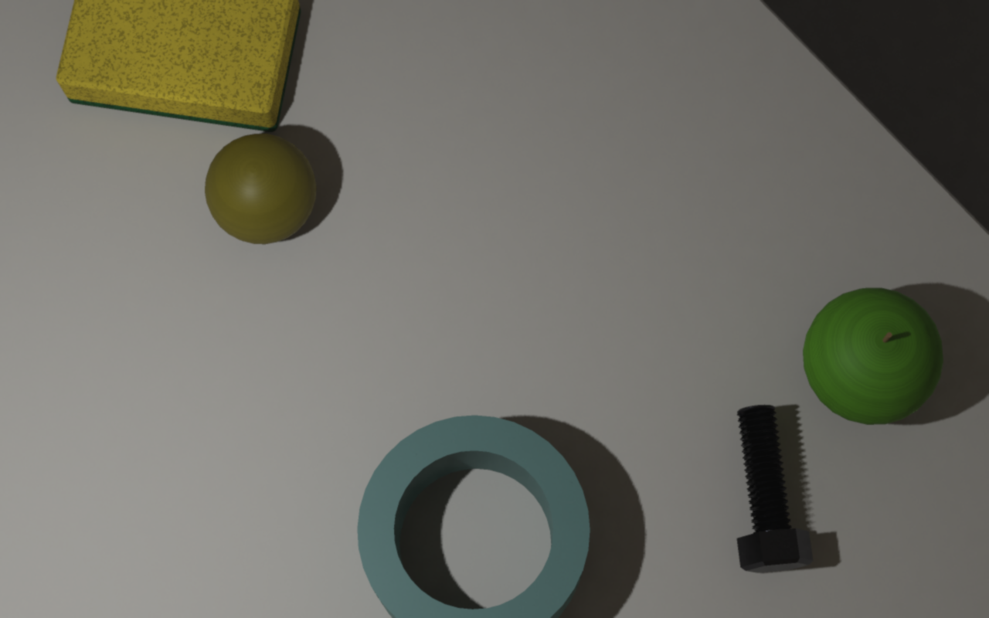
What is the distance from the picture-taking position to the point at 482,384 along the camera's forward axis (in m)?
0.940

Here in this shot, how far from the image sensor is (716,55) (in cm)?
98.7

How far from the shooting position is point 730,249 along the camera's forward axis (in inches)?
37.71

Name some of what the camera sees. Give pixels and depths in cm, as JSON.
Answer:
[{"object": "ball", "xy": [260, 188], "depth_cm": 91.1}]

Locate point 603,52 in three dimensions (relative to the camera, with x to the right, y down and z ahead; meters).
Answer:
(0.059, -0.139, 0.988)

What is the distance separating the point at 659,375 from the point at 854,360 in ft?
0.351

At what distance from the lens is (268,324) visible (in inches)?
37.36

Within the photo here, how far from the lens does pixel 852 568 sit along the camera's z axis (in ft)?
2.994

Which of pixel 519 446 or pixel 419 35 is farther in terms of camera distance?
pixel 419 35

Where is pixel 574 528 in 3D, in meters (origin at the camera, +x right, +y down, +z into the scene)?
(0.038, 0.105, 0.871)

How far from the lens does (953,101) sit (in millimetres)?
1618

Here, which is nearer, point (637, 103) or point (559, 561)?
point (559, 561)

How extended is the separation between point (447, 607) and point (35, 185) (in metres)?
0.322

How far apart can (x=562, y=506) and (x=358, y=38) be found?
11.37 inches

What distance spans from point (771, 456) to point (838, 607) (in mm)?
82

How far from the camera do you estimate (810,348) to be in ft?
2.955

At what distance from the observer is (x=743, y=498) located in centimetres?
92.3
